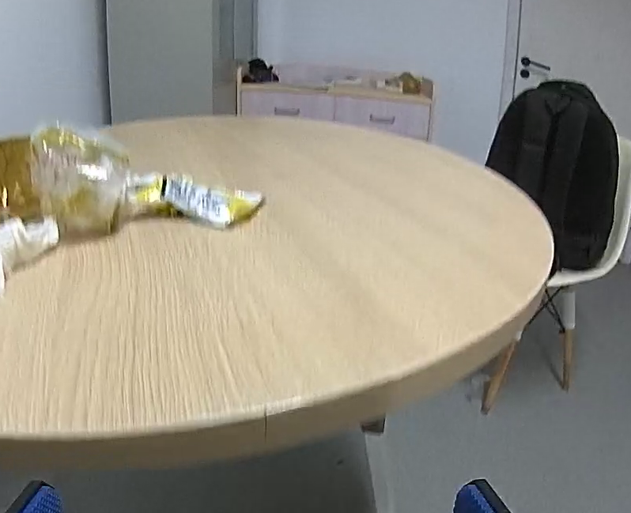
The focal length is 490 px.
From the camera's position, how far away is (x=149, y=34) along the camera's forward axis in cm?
145.3

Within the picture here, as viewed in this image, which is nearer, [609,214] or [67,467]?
[67,467]

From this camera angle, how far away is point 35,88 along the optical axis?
3.948 ft

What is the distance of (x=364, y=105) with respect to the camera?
189.8 centimetres

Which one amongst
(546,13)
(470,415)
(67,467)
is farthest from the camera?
(546,13)

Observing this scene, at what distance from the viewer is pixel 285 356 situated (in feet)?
0.70

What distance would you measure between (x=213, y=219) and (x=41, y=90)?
1.24 meters

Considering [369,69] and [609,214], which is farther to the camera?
[369,69]

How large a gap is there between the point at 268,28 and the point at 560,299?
5.919ft

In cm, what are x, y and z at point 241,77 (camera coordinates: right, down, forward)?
(-28.6, -75.7, 192.3)

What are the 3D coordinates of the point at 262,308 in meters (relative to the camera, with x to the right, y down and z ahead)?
(-0.027, 0.027, 0.250)

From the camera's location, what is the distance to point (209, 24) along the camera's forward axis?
4.709ft

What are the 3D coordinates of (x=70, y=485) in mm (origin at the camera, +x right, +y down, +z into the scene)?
(-550, 500, 905)

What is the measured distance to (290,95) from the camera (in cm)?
190.5

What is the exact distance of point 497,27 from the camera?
6.960 ft

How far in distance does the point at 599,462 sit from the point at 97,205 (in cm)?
133.2

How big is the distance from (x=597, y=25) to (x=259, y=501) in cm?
262.6

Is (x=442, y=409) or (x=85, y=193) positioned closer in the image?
(x=85, y=193)

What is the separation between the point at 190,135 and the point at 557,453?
115.5 centimetres

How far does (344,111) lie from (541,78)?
3.691 feet

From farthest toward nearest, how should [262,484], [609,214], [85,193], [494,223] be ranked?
[609,214], [262,484], [494,223], [85,193]

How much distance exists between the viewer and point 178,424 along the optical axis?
0.559ft

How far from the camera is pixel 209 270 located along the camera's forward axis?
28.8cm
